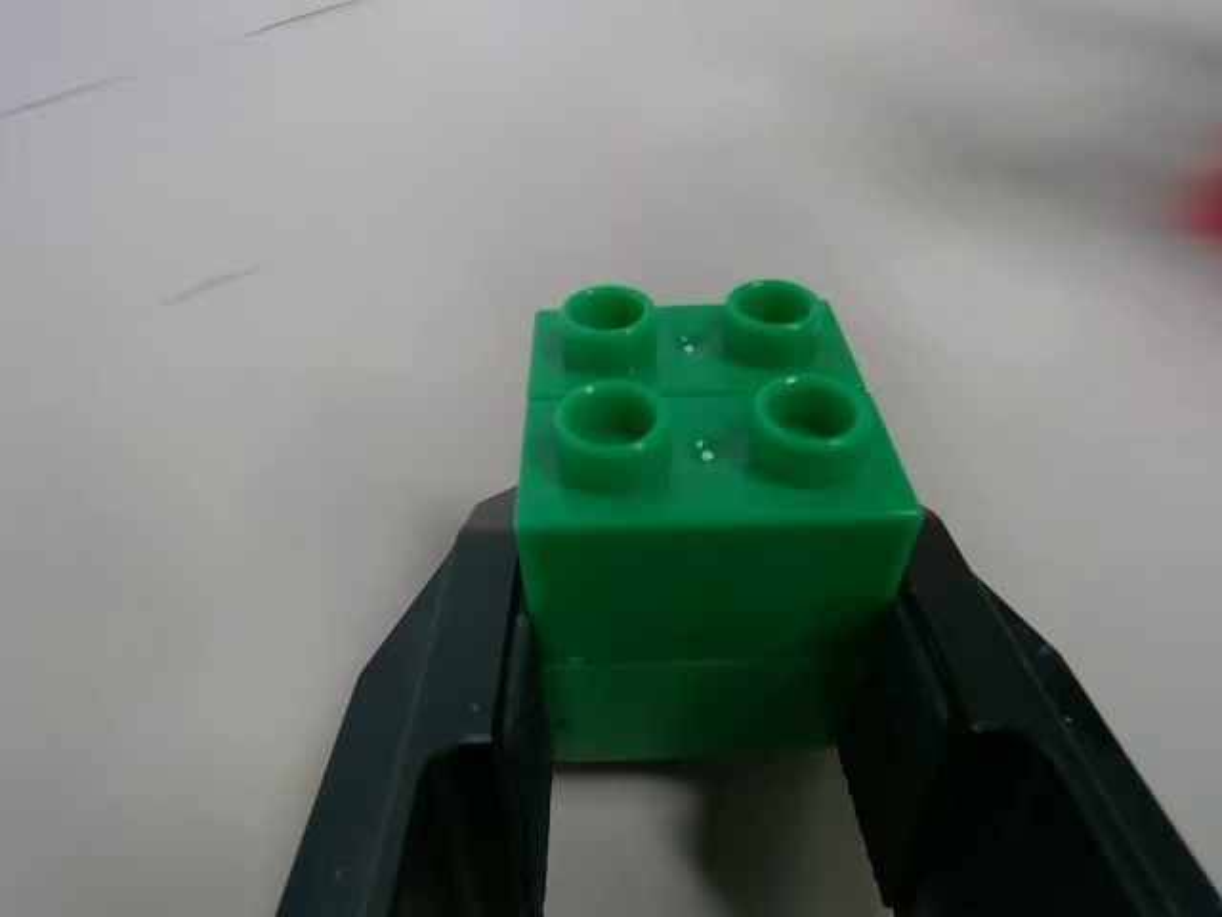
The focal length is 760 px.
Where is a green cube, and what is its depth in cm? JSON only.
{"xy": [718, 511], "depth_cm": 6.3}
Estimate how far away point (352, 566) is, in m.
0.110
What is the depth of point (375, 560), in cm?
11.1
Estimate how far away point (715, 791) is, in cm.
8.2
